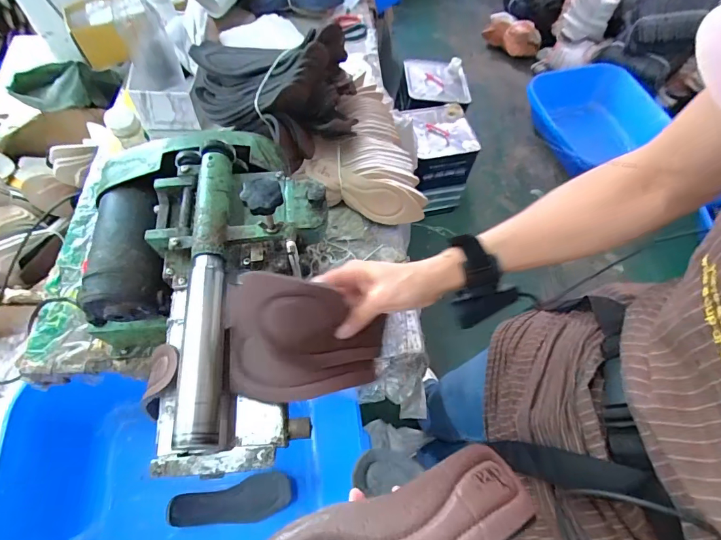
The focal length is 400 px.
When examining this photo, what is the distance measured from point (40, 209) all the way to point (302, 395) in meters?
1.00

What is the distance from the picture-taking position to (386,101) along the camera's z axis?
87.2 centimetres

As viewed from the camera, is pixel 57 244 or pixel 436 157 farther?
pixel 436 157

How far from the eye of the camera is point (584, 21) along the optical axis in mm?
1720

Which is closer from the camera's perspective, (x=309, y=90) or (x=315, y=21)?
(x=309, y=90)

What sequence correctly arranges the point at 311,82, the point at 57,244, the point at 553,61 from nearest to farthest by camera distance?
the point at 311,82 < the point at 57,244 < the point at 553,61

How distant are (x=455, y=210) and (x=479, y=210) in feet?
0.31

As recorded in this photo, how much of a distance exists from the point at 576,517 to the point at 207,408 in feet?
1.11

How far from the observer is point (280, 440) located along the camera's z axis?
37.2 cm

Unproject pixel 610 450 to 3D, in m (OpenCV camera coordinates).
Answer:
(0.205, 0.148, 0.328)

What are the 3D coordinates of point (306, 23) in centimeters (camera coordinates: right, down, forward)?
(-13.6, -62.2, 101.0)

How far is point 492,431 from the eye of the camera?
21.02 inches

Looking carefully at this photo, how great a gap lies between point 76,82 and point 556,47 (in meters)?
1.83

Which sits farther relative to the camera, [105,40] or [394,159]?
[105,40]

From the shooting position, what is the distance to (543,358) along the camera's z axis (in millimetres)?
465

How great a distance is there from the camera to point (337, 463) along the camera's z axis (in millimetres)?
813

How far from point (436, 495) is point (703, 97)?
0.34 m

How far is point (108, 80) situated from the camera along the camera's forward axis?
1.07 meters

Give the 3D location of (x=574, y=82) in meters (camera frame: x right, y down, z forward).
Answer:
(0.861, -0.755, 1.615)

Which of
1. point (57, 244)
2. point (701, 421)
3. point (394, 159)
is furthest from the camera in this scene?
point (57, 244)

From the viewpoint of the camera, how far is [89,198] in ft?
2.43

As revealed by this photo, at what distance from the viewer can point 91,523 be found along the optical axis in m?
0.72

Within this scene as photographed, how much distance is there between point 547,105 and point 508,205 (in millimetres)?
461
